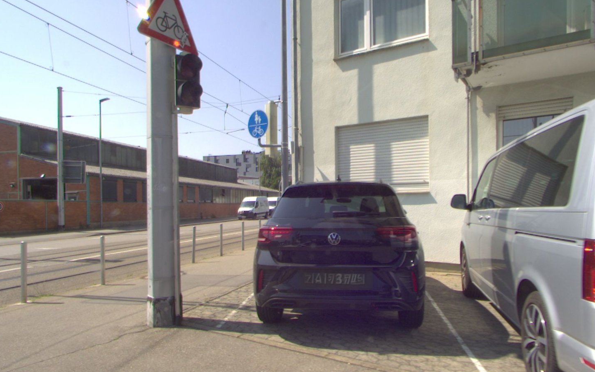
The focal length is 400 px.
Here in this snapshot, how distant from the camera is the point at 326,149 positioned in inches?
347

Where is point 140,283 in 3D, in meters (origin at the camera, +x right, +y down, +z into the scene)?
(-2.92, 1.74, 7.47)

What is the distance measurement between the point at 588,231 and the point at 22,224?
28.9 metres

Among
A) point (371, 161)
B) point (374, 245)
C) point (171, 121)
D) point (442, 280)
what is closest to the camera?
point (374, 245)

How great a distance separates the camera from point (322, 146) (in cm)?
888

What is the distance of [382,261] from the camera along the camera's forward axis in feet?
11.8

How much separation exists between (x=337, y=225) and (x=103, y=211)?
31.0 meters

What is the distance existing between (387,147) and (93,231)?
24.2 metres

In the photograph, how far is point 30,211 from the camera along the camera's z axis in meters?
25.1

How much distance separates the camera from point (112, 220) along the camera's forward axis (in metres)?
31.8

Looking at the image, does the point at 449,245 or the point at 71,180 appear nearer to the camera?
the point at 449,245

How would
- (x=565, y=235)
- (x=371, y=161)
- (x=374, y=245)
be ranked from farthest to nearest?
1. (x=371, y=161)
2. (x=374, y=245)
3. (x=565, y=235)

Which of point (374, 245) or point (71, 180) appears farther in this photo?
point (71, 180)

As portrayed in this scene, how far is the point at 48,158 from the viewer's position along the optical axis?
3224 cm

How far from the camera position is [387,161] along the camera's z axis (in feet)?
26.8

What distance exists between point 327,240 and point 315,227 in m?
0.18

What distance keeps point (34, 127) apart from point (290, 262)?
3573 centimetres

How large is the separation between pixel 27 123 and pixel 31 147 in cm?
223

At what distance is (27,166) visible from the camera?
31.3 metres

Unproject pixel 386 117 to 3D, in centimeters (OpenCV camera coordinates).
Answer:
(178, -129, 809)

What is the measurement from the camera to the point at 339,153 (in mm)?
8785

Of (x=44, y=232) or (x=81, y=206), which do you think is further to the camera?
(x=81, y=206)

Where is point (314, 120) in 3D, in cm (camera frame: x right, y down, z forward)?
(38, -138, 898)
